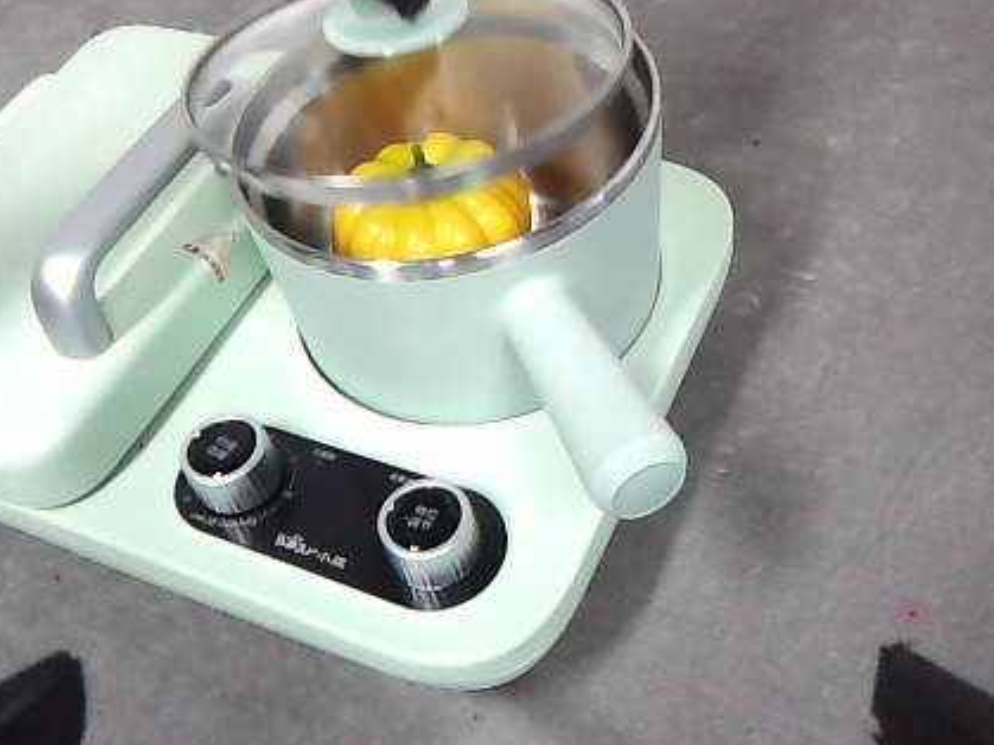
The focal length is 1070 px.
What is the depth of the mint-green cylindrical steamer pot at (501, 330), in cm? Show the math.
Physical size ≈ 14.2 cm
Opposite edges: (265, 258), (658, 231)
Apparent size = √((658 - 265)² + (258 - 231)²) = 394 px
Depth = focal length · physical size / apparent size = 1070 · 14.2 / 394 = 38.6 cm
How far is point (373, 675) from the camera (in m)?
0.411
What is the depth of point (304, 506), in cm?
39.3
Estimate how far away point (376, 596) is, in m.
0.367
